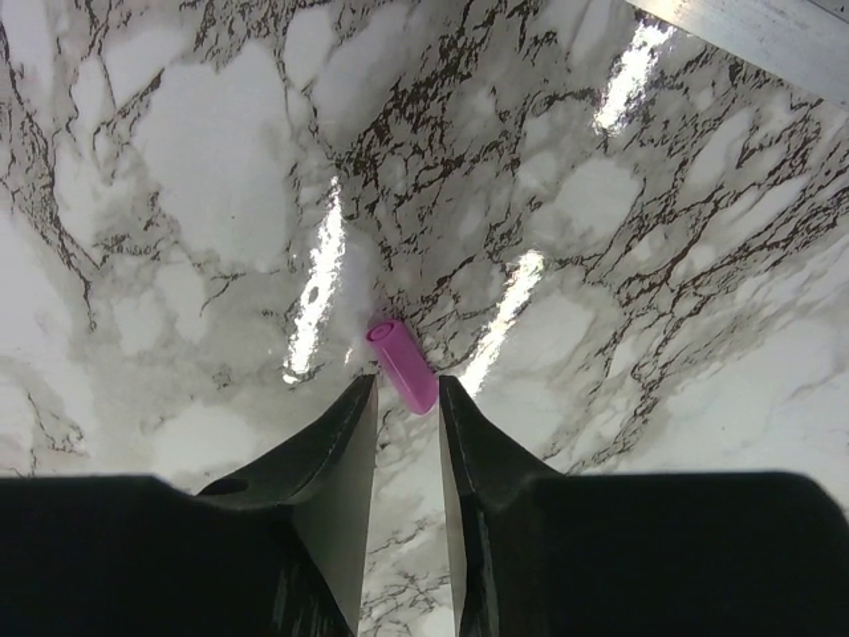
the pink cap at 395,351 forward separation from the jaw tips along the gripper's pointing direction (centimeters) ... 1.3
